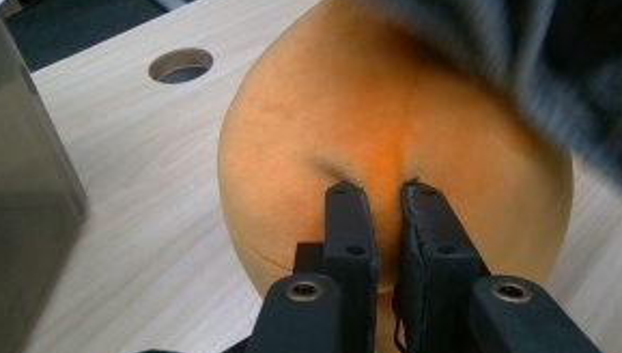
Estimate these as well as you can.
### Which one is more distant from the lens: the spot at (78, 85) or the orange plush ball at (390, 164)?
It would be the spot at (78, 85).

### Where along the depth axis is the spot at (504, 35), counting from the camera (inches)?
Looks like 3.9 in.

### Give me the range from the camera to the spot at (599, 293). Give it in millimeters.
The depth is 210 mm.

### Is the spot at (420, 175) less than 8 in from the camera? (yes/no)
Yes.

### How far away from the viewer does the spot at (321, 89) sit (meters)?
Roughly 0.106 m.

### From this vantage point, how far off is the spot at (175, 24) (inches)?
Roughly 16.3 in.

